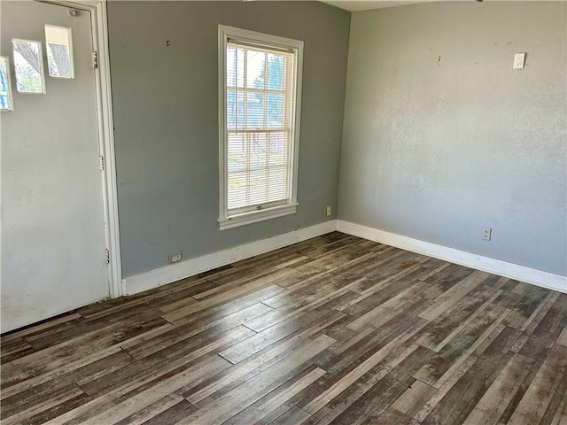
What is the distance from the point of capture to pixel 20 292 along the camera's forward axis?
107 inches

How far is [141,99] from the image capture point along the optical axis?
3.04 metres

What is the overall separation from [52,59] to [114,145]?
0.65 m

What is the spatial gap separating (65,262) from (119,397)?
1199 millimetres

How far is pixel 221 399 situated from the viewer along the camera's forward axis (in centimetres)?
215

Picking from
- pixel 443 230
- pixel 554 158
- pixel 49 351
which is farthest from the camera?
pixel 443 230

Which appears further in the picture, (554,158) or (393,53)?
(393,53)

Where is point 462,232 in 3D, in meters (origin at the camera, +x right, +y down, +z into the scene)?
(1.80, 0.20, 4.15)

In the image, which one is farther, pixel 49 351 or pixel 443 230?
pixel 443 230

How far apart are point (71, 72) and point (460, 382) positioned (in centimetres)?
309

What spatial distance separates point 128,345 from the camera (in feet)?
8.53

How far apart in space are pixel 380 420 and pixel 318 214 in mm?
3015

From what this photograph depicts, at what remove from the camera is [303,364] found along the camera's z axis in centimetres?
248

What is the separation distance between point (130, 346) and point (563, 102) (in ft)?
12.5

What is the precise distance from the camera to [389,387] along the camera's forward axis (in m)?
2.30

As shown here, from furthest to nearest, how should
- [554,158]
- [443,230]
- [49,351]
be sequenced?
[443,230], [554,158], [49,351]

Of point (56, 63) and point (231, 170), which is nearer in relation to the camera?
point (56, 63)

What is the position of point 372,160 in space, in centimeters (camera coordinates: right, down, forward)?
(102, -59, 472)

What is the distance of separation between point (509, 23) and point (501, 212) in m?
1.68

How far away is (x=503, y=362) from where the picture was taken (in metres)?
2.57

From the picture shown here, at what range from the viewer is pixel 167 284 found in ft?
11.4

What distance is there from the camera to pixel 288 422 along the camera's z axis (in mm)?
2012

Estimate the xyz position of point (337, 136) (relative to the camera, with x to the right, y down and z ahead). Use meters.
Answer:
(0.63, -0.89, 4.85)
